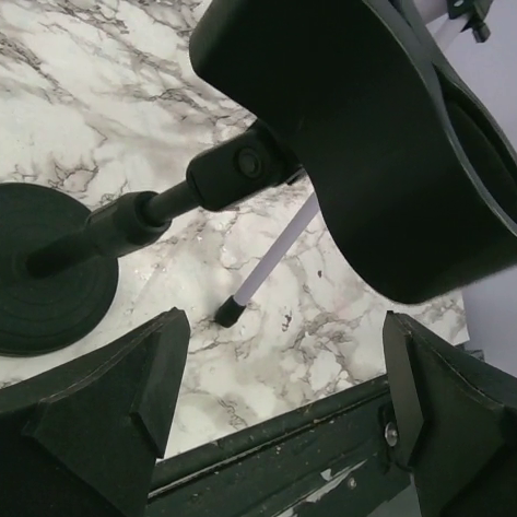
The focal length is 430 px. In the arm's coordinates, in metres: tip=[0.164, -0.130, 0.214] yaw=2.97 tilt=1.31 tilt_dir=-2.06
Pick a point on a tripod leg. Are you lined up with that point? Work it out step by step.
Tripod leg: at (233, 306)
Where the gripper would land if lowered vertically: (284, 321)
Gap right in the picture: about 0.129 m (measured in the arm's xy plane; from this camera angle, the point appears left of the landing spot)
Gap up in the picture: about 0.049 m
Picture right, in the arm's axes = (cos(yaw), sin(yaw)) = (cos(2.97), sin(2.97)) = (-0.985, 0.171)
Picture up, in the arm's axes = (-sin(yaw), cos(yaw)) = (-0.171, -0.985)
Move = gap right * picture right + gap up * picture up = 0.129 * (-0.985, 0.171) + 0.049 * (-0.171, -0.985) = (-0.135, -0.026) m
Goal = tip + move = (0.164, -0.130) + (-0.135, -0.026) = (0.029, -0.156) m
Distance to move = sqrt((-0.135)^2 + (-0.026)^2) = 0.137 m
Lined up (within 0.02 m)? 0.137 >= 0.02, so no
